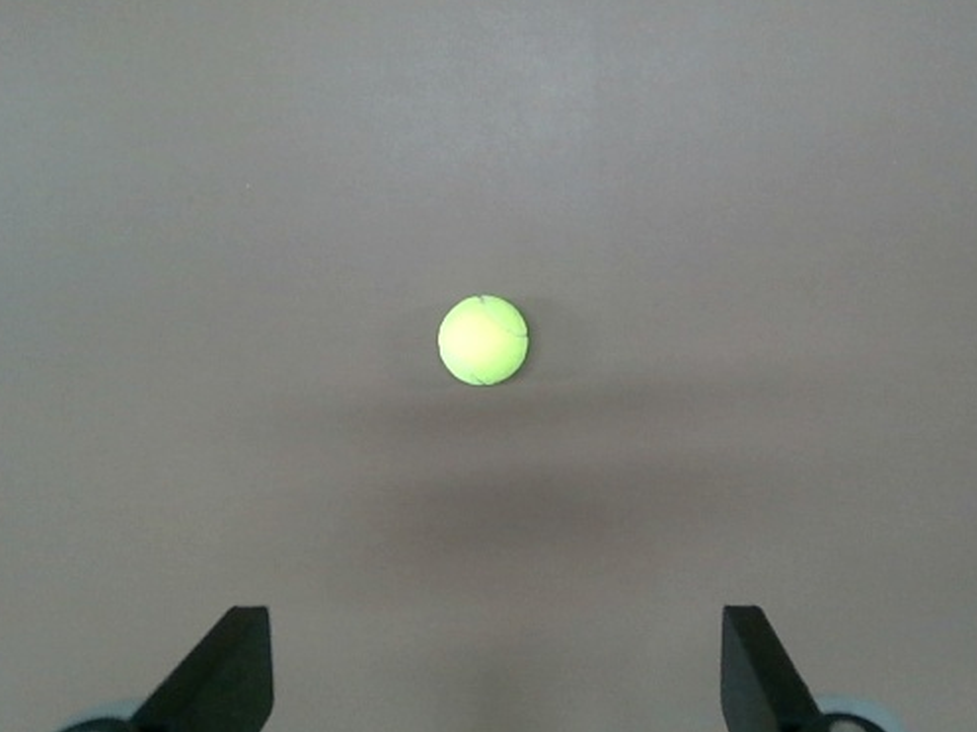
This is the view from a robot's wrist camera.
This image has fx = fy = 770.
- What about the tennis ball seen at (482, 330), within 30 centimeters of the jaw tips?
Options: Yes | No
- No
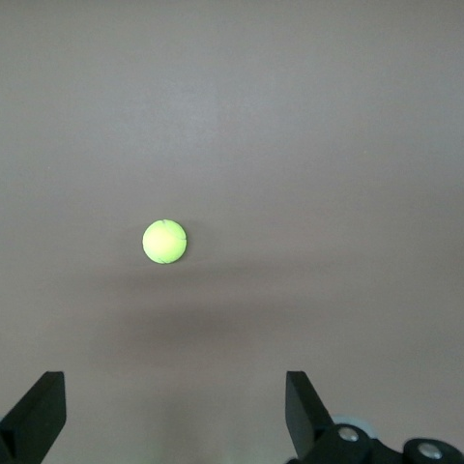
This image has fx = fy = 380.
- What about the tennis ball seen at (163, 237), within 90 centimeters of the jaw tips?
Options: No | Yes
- Yes
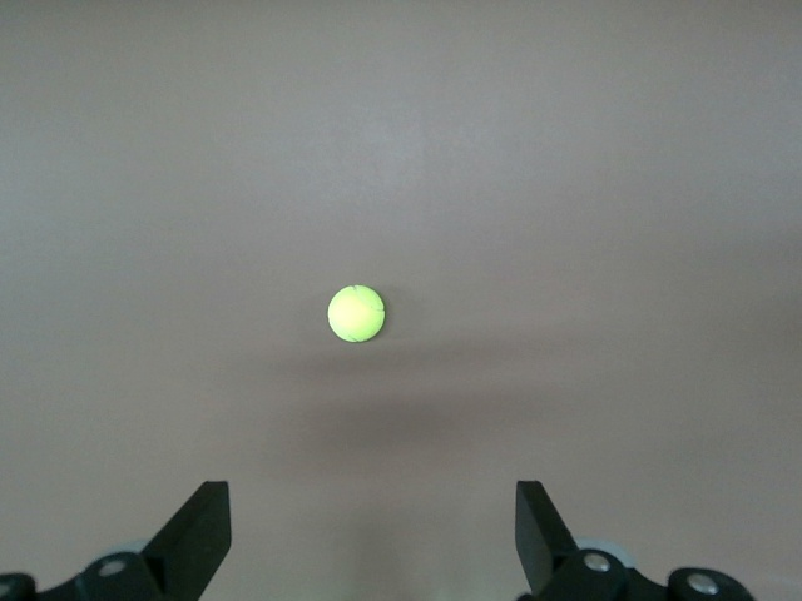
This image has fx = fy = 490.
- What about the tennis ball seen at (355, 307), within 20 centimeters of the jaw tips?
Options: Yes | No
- No
